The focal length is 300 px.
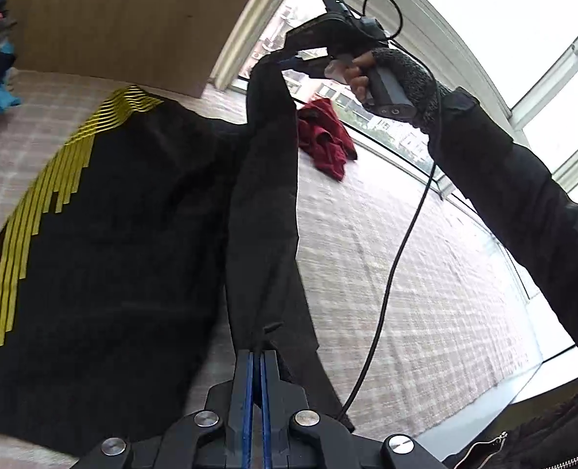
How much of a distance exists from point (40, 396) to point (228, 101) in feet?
1.97

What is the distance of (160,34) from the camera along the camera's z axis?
403 millimetres

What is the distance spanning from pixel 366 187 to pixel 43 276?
63.9cm

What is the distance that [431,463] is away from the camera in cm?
5.0

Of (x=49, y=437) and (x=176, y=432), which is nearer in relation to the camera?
(x=176, y=432)

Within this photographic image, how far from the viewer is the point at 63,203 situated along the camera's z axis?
22.8 cm

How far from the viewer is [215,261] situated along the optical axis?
28.3cm

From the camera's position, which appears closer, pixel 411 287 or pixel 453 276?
pixel 411 287

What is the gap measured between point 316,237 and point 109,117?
343 mm

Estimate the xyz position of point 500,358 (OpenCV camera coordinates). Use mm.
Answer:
(609, 313, 635)

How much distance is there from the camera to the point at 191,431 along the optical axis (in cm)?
6.1

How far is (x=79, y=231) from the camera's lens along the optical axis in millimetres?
222

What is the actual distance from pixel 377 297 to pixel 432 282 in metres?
0.23

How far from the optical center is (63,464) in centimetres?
11.3

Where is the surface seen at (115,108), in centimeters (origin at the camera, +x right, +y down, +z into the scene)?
(-23.4, -18.8, 34.6)

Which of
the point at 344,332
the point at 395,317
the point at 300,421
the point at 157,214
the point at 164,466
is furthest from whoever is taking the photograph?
the point at 395,317

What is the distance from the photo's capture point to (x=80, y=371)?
161mm

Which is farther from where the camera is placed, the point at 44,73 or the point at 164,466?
the point at 44,73

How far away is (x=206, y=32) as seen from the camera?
1.410 ft

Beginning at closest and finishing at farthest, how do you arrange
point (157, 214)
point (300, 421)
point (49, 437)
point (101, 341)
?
point (300, 421), point (49, 437), point (101, 341), point (157, 214)

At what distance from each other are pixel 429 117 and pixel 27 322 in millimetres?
411

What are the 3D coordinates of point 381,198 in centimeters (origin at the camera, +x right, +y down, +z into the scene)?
(22.0, -8.9, 69.1)

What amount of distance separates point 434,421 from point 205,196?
44.6 cm
